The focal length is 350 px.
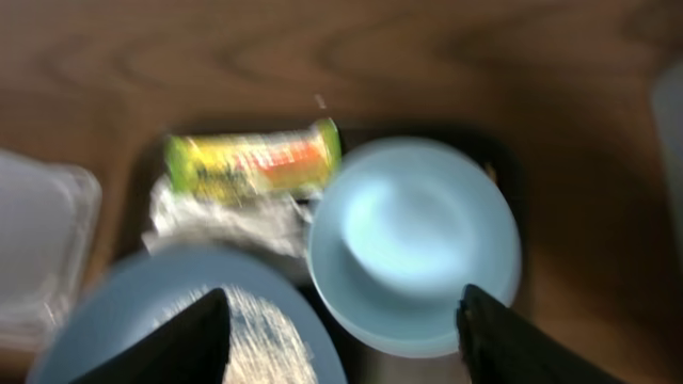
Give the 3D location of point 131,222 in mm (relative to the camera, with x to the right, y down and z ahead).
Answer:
(-169, 26, 281)

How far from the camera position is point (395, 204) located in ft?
0.813

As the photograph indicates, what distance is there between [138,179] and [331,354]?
8.44 inches

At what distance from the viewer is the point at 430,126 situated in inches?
10.54

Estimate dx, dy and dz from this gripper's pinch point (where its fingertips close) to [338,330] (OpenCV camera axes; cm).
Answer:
(0.1, 6.2, 14.4)

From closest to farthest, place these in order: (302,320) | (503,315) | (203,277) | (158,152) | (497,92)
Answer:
(503,315)
(302,320)
(203,277)
(497,92)
(158,152)

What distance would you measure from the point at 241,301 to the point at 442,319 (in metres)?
0.140

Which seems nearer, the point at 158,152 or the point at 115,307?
the point at 115,307

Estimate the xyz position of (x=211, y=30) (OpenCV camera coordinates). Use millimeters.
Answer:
(-121, -153, 329)

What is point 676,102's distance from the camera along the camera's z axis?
0.745ft

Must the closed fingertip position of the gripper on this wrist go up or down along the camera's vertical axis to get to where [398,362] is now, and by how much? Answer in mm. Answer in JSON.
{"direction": "down", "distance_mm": 79}

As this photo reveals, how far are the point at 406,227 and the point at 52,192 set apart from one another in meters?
0.291

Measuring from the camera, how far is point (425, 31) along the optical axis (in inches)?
11.47

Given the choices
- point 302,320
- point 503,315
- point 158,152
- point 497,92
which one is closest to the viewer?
point 503,315

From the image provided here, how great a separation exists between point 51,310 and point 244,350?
16.7 centimetres

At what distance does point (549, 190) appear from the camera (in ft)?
0.797

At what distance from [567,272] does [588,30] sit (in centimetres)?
19.0

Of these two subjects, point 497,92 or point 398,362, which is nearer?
point 398,362

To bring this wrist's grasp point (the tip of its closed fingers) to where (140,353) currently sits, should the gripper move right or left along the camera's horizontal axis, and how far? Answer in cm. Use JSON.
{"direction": "left", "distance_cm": 3.6}

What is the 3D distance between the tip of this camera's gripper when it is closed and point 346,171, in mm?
133

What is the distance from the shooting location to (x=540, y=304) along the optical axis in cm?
22.6

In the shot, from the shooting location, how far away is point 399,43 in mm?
292

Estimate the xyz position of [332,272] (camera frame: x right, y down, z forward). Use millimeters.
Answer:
(-4, 51, 217)

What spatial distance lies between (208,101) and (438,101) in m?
0.197

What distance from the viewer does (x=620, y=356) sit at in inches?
8.34

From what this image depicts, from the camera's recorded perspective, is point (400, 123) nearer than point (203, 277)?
No

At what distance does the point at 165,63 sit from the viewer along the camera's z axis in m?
0.327
